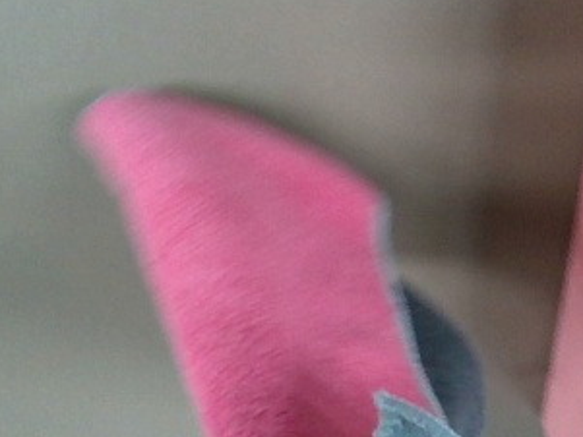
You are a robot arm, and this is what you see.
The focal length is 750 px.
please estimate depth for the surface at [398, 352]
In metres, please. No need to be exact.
about 0.19 m
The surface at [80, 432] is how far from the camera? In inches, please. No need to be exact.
about 17 in
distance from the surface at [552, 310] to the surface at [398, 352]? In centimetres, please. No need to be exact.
about 23 cm
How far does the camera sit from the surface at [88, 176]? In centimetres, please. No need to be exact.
about 37 cm
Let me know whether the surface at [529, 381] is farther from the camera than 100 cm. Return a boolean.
false
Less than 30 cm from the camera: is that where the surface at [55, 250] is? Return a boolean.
false
